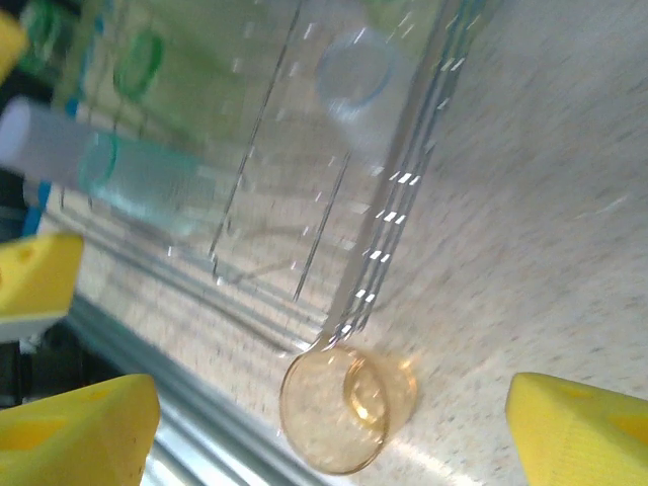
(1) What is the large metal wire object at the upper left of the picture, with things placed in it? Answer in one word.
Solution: Rack
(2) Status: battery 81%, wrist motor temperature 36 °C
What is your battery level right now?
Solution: My battery is at 81%.
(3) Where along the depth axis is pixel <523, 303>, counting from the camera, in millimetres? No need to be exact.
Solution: 258 mm.
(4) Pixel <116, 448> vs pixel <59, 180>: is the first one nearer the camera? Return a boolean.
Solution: True
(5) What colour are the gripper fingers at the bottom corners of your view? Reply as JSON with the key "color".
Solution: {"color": "yellow"}
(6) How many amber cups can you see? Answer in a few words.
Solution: Just one
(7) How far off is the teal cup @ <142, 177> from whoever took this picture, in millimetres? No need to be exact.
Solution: 322 mm.
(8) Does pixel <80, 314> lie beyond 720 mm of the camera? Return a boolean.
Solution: False
